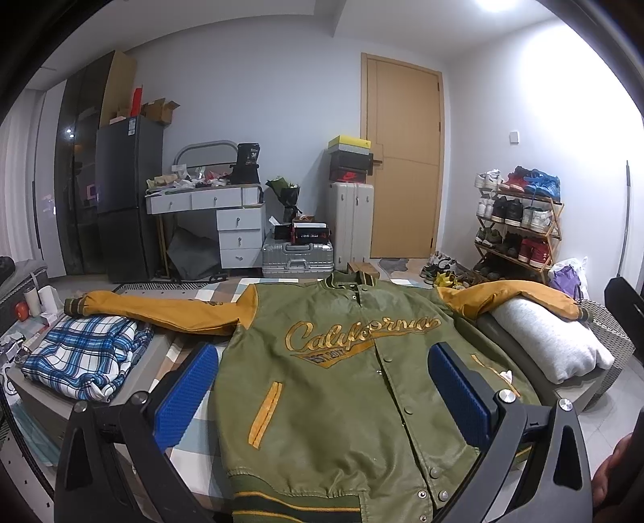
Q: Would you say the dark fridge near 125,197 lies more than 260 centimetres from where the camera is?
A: No
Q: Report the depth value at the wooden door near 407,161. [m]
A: 2.104
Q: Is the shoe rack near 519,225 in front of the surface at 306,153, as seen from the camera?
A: Yes
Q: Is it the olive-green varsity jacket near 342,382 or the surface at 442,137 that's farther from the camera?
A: surface at 442,137
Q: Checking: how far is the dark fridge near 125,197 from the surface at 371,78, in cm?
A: 233.6
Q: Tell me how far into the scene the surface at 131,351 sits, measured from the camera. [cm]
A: 29.0
